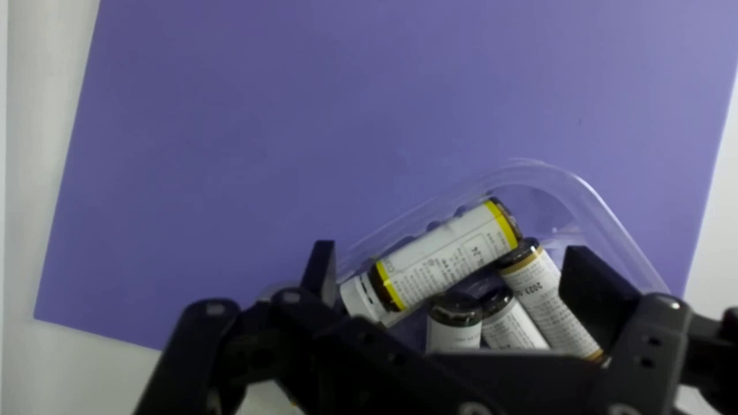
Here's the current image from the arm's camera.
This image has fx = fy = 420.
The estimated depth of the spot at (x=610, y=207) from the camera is 22 cm.
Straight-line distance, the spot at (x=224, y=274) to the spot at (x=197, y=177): 5 cm.
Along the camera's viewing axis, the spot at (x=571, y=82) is 22 cm out.
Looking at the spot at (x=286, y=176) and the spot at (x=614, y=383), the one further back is the spot at (x=286, y=176).
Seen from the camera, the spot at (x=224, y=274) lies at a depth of 23 cm.
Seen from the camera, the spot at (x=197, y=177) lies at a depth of 23 cm.
